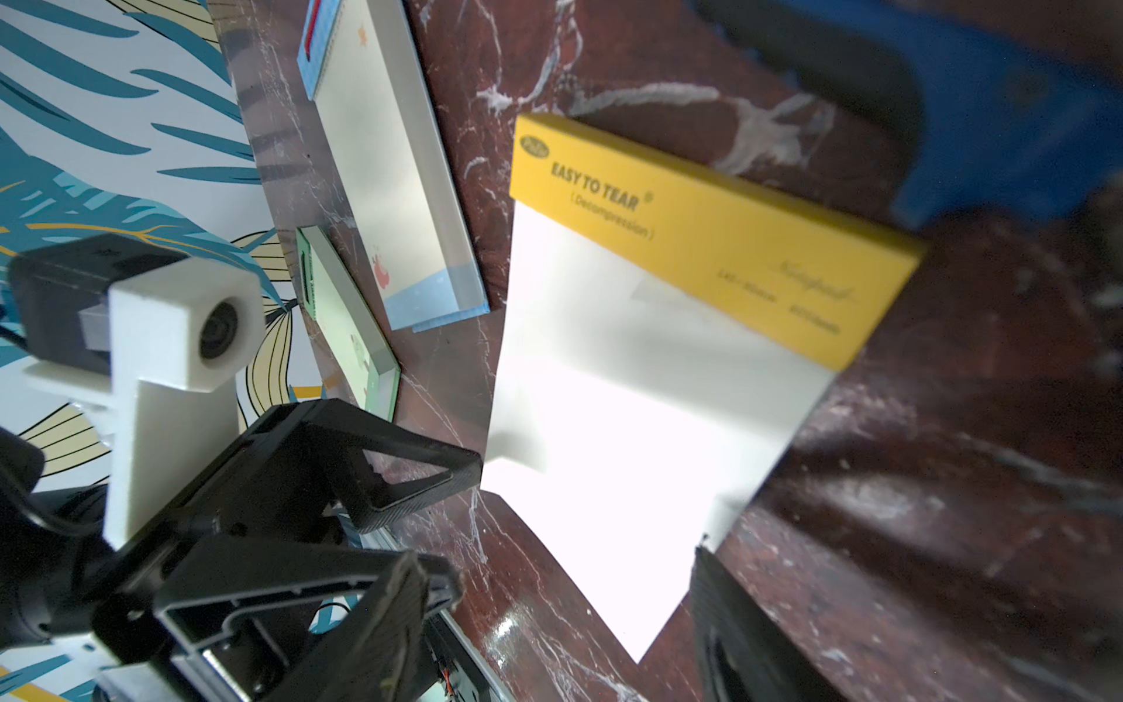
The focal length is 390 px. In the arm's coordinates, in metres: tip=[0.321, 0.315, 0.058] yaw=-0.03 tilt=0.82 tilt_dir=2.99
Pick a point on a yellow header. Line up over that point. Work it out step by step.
Yellow header: pixel (594, 171)
Spot straight below the gripper: (642, 495)
Offset right in the picture ≈ -0.014 m
Offset up in the picture ≈ 0.083 m
Picture right, in the arm's axes = (cos(yaw), sin(yaw)) = (cos(-0.03), sin(-0.03)) = (1.000, -0.030)
Picture up, in the arm's axes = (-sin(yaw), cos(yaw)) = (0.030, 1.000)
Move = offset right × picture right + offset up × picture up = -0.014 × (1.000, -0.030) + 0.083 × (0.030, 1.000) = (-0.012, 0.083) m
Goal = tip + move = (0.321, 0.315) + (-0.012, 0.083) = (0.309, 0.398) m
Distance to move = √((-0.012)² + 0.083²) = 0.084 m
Lined up before moving (within 0.02 m)? 0.084 ≥ 0.02, so no
